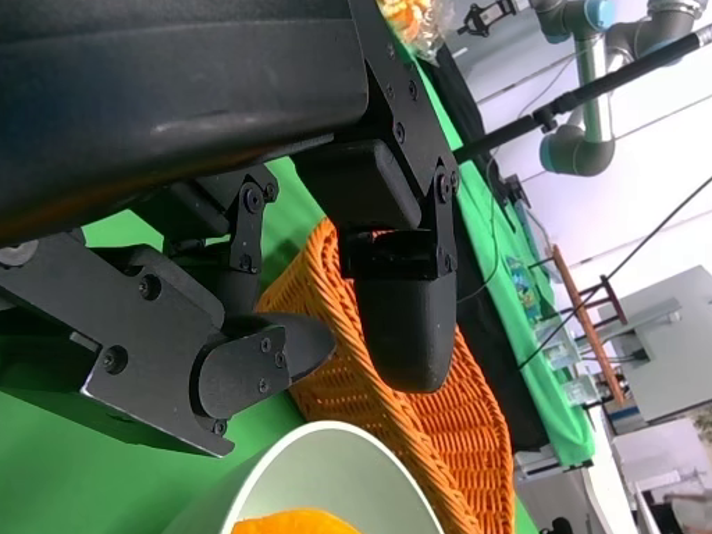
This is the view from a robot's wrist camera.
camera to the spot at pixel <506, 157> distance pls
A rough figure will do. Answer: 2000 millimeters
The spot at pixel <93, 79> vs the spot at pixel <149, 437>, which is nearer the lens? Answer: The spot at pixel <93, 79>
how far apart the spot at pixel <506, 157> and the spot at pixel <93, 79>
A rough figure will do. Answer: 2060 millimeters
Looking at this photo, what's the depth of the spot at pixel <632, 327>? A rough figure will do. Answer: 1523 millimeters
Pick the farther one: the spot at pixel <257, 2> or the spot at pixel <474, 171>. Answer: The spot at pixel <474, 171>
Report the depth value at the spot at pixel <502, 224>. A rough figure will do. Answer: 1104 millimeters
